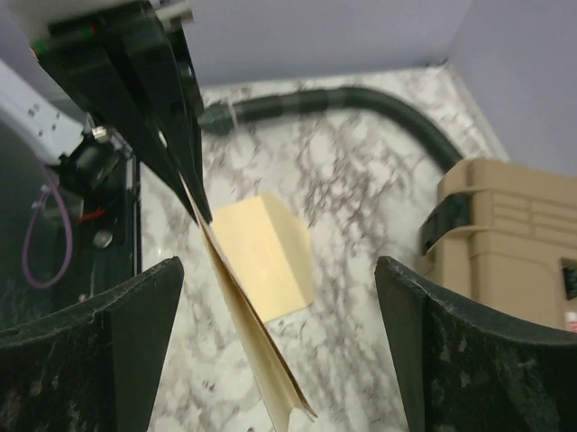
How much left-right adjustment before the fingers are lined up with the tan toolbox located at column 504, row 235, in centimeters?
right by 25.1
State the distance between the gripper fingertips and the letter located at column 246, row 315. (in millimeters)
74
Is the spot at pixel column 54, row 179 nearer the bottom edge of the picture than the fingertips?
no
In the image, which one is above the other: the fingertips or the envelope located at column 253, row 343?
the fingertips
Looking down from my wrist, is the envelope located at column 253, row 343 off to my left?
yes
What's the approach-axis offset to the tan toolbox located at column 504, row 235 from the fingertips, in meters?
0.162
